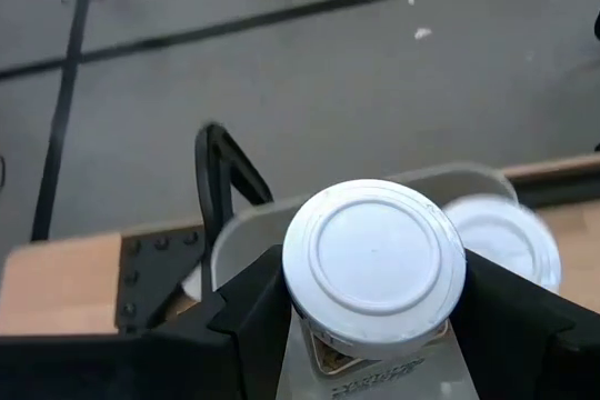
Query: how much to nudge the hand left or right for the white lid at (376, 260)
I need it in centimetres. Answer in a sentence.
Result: To be in line with the white lid at (376, 260), the fingertips should slide 0.1 cm to the right.
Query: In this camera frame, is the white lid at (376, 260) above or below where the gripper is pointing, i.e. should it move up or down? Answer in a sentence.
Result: For pointing at the white lid at (376, 260), the required shift in the wrist image is up.
